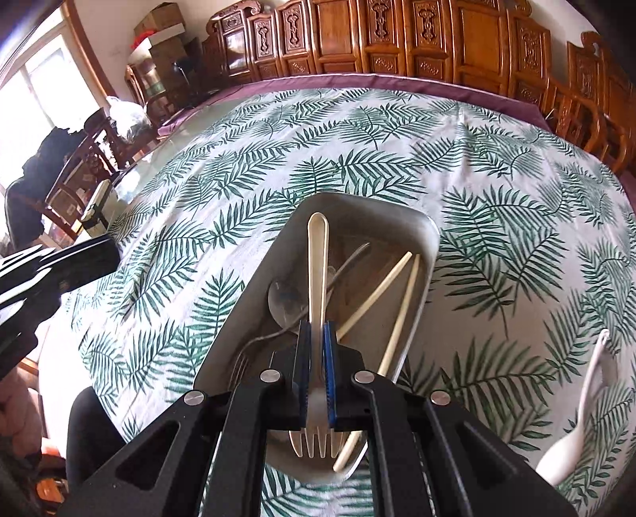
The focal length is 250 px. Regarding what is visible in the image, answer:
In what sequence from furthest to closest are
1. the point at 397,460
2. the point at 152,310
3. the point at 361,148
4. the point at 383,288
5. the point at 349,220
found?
1. the point at 361,148
2. the point at 152,310
3. the point at 349,220
4. the point at 383,288
5. the point at 397,460

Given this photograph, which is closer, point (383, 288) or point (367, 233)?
point (383, 288)

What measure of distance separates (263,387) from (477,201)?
0.297 meters

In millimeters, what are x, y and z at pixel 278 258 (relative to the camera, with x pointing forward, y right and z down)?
(203, -32, -8)

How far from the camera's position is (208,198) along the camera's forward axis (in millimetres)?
348

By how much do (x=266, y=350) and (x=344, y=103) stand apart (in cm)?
50.3

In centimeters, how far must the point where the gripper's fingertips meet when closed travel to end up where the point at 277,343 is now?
8.6

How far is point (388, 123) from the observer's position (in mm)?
363

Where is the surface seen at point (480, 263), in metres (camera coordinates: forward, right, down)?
(0.203, 0.162, -0.005)

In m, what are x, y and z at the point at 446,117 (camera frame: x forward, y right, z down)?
(0.357, 0.251, -0.292)

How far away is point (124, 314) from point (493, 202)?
1.674ft

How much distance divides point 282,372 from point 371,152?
0.328 metres

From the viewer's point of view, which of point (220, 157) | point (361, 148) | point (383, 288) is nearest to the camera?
point (383, 288)

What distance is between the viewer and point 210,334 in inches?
8.86

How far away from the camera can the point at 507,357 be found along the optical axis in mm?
153

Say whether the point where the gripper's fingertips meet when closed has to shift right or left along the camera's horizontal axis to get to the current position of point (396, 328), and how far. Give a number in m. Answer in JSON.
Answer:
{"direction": "right", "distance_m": 0.062}

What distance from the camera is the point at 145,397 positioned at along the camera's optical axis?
7.75 inches

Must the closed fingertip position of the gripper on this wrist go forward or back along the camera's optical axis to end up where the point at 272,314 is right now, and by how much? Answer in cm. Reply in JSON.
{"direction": "forward", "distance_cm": 7.5}

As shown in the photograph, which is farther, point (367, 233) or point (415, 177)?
point (415, 177)

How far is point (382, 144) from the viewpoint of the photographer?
33.0 centimetres

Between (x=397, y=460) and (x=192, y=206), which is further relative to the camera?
(x=192, y=206)

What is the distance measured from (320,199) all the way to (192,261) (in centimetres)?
18.2

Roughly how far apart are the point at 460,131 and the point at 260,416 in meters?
0.471

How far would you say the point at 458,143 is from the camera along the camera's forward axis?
30.5cm

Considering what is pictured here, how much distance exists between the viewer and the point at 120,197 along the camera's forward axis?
482 millimetres

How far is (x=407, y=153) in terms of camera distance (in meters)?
0.308

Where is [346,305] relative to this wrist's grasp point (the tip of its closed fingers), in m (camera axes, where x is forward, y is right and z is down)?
(0.083, 0.025, -0.004)
